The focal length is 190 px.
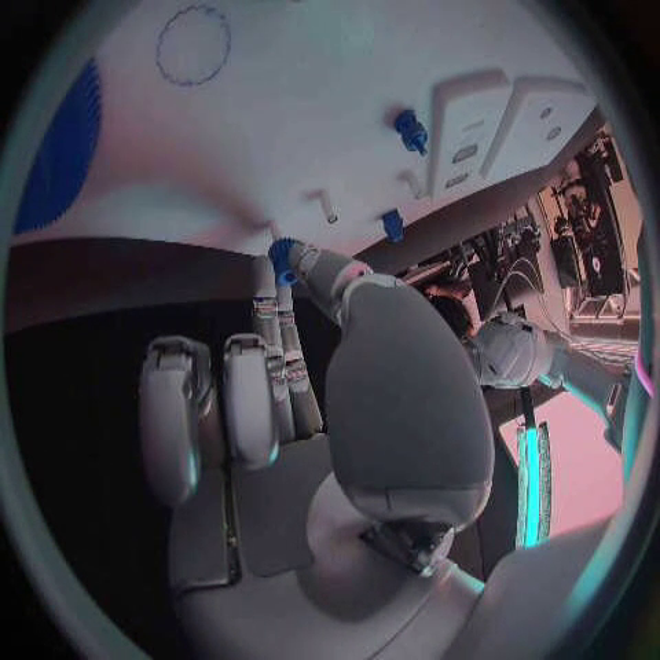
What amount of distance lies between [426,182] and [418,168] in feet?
0.09

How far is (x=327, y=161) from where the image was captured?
0.298 feet

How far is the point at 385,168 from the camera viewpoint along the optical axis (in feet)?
0.36

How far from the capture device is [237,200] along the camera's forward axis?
0.09m

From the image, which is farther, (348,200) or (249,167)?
(348,200)

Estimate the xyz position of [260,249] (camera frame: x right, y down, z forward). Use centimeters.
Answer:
(-5.5, -5.5, 14.8)

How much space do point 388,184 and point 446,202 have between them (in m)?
0.12

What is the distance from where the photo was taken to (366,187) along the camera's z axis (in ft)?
0.41

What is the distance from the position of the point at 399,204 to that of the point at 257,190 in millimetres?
140

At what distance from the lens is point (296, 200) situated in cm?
11.2

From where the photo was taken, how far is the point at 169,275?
0.12 m

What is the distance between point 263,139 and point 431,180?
14.5cm

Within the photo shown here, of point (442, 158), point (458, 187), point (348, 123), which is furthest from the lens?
point (458, 187)

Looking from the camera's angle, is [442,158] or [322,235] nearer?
[442,158]

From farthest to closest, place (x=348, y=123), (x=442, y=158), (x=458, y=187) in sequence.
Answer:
(x=458, y=187), (x=442, y=158), (x=348, y=123)

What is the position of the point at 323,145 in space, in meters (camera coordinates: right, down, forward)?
(-0.001, -0.078, 0.079)

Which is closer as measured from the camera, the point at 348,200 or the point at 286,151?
the point at 286,151

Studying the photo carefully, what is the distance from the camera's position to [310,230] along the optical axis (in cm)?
15.4

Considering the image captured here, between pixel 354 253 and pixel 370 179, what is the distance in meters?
0.13

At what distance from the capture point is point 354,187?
0.398 feet

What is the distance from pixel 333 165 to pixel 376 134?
0.03 metres

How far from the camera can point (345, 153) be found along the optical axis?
0.09 metres

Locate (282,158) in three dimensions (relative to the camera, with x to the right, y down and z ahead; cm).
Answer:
(-2.2, -7.0, 7.8)
